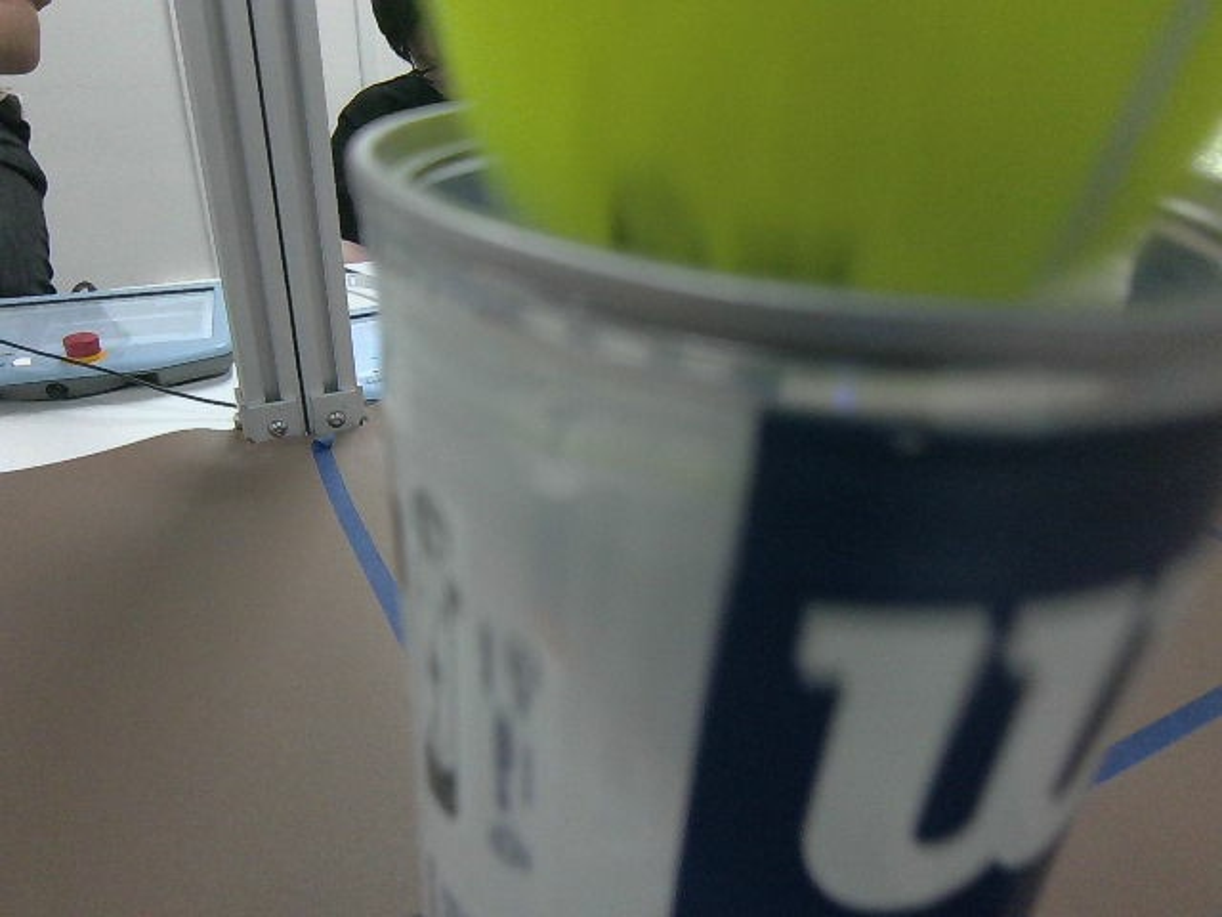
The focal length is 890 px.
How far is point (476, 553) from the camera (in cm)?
15.3
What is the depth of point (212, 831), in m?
0.282
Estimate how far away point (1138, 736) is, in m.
0.331
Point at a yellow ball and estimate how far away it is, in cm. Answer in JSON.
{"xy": [821, 134], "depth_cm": 14.0}
